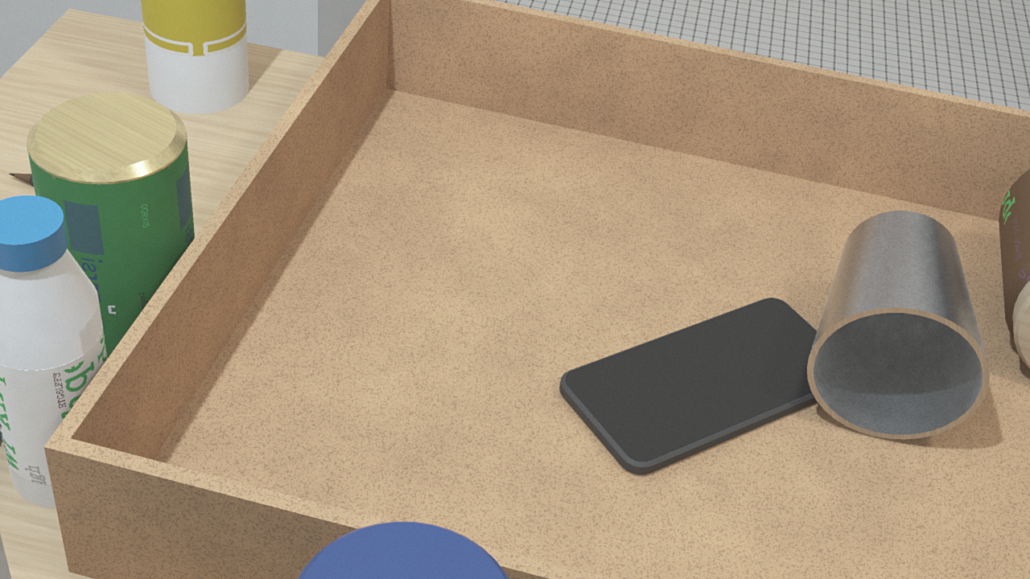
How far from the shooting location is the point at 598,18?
8.084ft

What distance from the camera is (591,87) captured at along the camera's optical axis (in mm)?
793

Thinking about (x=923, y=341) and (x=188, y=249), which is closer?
(x=188, y=249)

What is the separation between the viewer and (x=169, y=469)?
0.48 metres

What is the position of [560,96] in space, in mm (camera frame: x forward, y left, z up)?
(802, -28, 118)

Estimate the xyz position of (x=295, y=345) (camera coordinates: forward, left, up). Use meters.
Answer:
(0.645, 0.107, -0.027)

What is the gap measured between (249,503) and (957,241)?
18.33 inches

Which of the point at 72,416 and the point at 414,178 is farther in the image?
the point at 414,178

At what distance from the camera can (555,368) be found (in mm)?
650

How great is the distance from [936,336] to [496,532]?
25.1 cm

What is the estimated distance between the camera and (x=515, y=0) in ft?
8.15

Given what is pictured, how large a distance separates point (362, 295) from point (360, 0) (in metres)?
1.23

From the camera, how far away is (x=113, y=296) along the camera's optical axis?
58.1 centimetres

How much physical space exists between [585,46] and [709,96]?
7.9cm

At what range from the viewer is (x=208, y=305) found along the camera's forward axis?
1.984 feet

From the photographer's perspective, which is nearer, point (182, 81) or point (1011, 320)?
point (1011, 320)

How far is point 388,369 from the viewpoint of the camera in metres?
0.64
